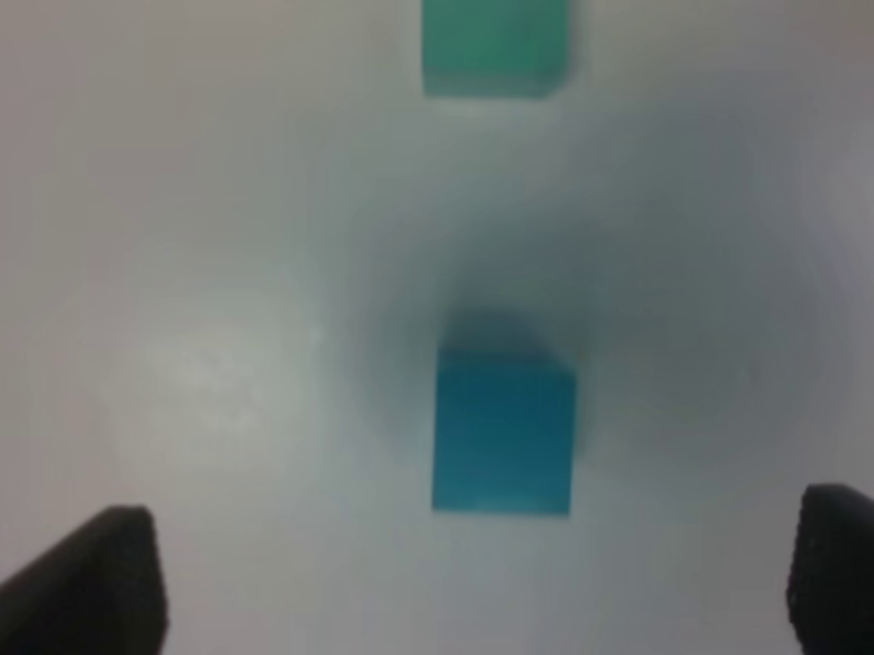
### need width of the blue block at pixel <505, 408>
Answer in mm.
39 millimetres

